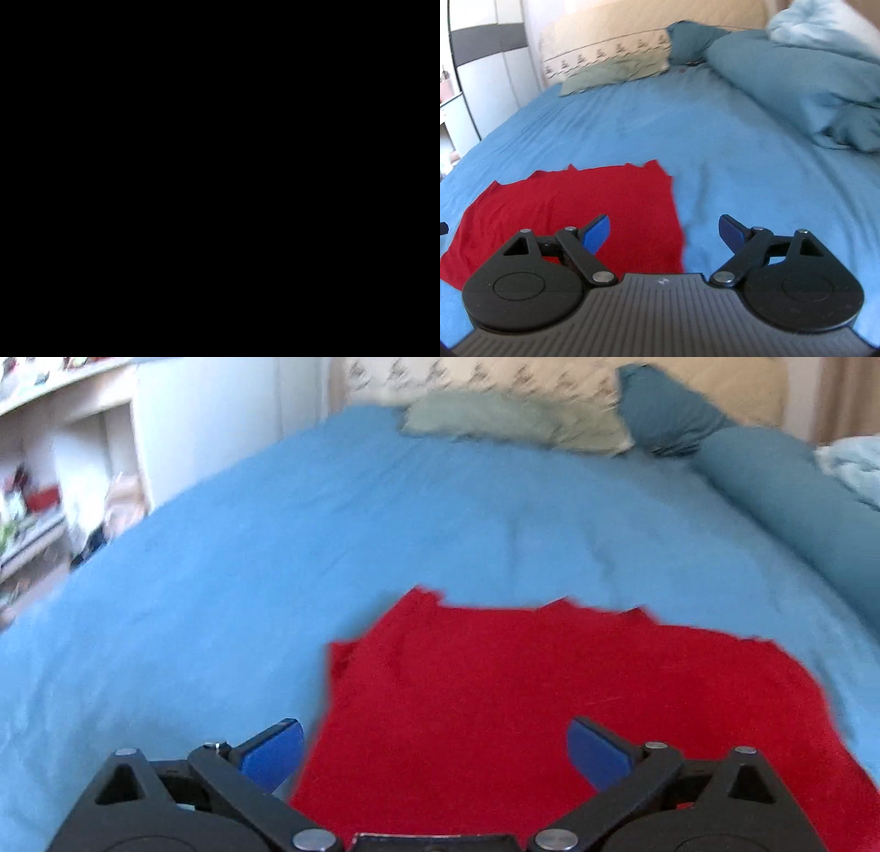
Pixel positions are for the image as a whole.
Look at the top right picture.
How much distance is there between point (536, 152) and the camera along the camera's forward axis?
19.20 inches

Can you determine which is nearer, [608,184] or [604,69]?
[608,184]

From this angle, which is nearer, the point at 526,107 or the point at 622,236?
the point at 622,236

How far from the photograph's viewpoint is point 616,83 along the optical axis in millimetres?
1017

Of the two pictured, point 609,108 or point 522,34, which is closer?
point 609,108

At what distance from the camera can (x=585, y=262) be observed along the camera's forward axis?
2.61 inches

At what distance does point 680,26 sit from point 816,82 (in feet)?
4.055

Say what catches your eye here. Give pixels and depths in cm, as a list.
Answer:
- bunched teal duvet (811, 82): 27.1 cm

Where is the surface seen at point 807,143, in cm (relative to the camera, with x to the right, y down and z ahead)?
(28.5, -6.7, 31.6)

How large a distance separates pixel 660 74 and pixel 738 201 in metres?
0.965

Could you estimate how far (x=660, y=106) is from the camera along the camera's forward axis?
597 mm

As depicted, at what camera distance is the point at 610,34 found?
1197 millimetres

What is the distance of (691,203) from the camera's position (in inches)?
10.73

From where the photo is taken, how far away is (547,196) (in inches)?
12.66

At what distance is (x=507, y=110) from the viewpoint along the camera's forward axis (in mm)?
1081

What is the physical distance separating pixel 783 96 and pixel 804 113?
3.01 inches

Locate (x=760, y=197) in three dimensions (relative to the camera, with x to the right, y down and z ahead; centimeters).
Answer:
(13.7, 2.7, 25.4)

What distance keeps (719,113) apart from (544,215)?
1.454 feet
